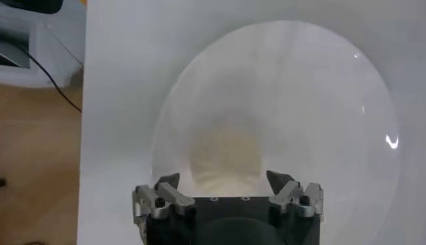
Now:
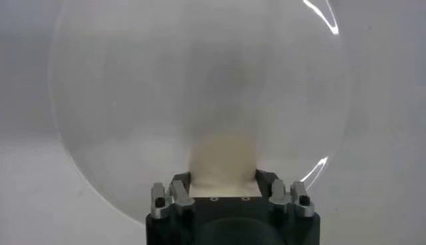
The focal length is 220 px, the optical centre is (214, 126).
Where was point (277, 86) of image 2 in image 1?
[333, 156]
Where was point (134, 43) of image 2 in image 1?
[219, 117]
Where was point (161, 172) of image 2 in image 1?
hidden
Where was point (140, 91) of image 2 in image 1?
[219, 158]
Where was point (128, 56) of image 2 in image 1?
[213, 129]
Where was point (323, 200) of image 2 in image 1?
out of view
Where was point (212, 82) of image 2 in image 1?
[279, 152]
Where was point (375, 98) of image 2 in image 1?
[417, 169]
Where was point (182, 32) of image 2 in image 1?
[259, 109]
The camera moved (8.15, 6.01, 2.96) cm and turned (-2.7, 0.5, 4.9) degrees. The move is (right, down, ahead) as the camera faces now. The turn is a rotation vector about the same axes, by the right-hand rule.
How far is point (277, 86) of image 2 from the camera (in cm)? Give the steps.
Match in image 1: (333, 156)
Lens distortion: small
With the camera's turn undone = (333, 156) rotated by (2.7, -0.5, -4.9) degrees = (332, 135)
Shift in x = 332 - 277 = 55 px
Pixels from centre = 332 - 214 = 118 px
Depth = (focal length * move right - pixels from centre * move ahead) / shift = (220 * 8.15 - 118 * 2.96) / 55 = (1793 - 349.28) / 55 = 1443.72 / 55 = 26.2 cm
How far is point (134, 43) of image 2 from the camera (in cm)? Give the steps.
Match in image 1: (219, 117)
Lens distortion: small
With the camera's turn undone = (219, 117) rotated by (2.7, -0.5, -4.9) degrees = (216, 106)
Shift in x = 216 - 134 = 82 px
Pixels from centre = 216 - 214 = 2 px
Depth = (focal length * move right - pixels from centre * move ahead) / shift = (220 * 8.15 - 2 * 2.96) / 82 = (1793 - 5.92) / 82 = 1787.08 / 82 = 21.8 cm
